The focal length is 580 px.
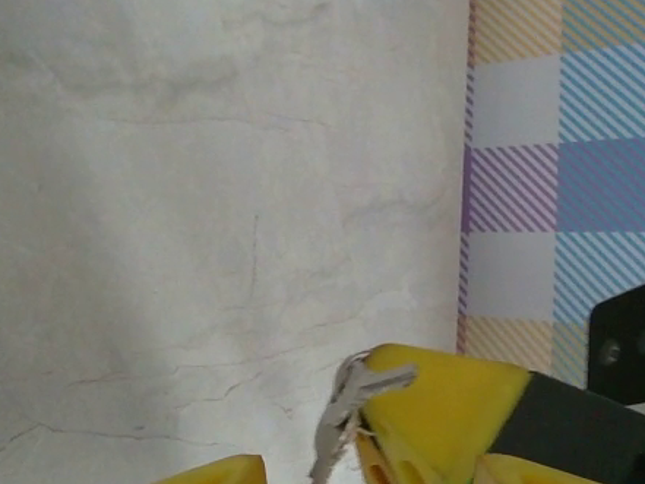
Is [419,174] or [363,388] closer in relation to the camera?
[363,388]

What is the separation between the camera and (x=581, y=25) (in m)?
0.546

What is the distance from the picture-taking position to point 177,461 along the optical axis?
0.814ft

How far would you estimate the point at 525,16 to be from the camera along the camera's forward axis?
57.7 cm

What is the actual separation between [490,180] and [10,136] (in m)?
0.482

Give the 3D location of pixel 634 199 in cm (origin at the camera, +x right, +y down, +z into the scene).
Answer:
(28.9, -4.0, 51.2)

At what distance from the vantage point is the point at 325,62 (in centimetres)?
34.3

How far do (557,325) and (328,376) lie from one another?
30.0 cm

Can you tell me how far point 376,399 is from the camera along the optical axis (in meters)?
0.131

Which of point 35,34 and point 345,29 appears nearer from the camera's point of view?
point 35,34

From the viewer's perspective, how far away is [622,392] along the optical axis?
0.573 ft

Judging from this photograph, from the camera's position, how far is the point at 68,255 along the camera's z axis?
208 millimetres

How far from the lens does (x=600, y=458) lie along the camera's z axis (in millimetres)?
122

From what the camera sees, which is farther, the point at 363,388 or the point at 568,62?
the point at 568,62

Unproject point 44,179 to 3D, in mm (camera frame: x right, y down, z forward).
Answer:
(-93, -21, 201)

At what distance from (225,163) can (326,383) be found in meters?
0.150

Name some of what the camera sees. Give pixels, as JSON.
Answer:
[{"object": "key", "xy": [319, 480]}]

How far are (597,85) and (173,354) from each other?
0.478 meters
